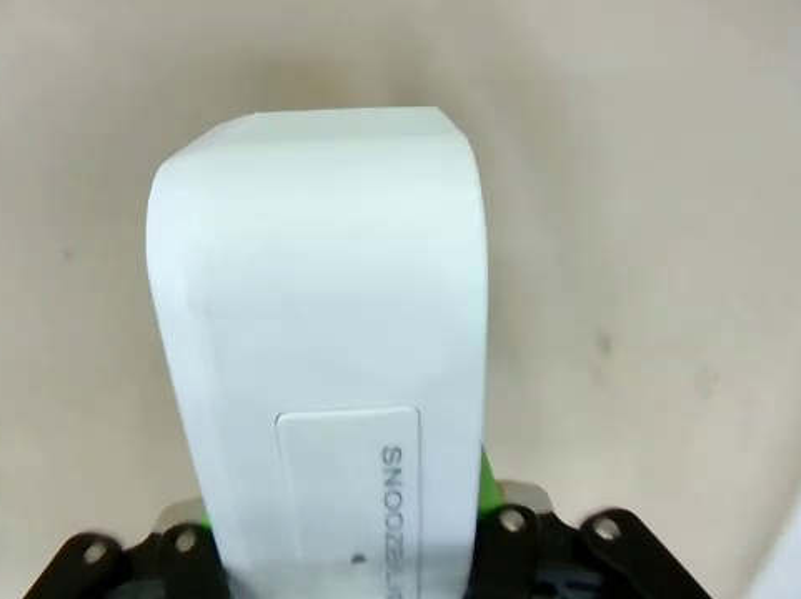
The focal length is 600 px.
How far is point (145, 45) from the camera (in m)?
0.168
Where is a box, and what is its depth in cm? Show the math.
Location: (317, 368)
Edges: (176, 395), (484, 380)
Apparent size = sqrt((484 - 176)^2 + (395 - 380)^2) = 308 px
True size: about 4.5 cm
Depth = focal length * true size / apparent size = 600 * 4.5 / 308 = 8.8 cm
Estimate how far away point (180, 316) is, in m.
0.082
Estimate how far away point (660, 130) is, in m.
0.171
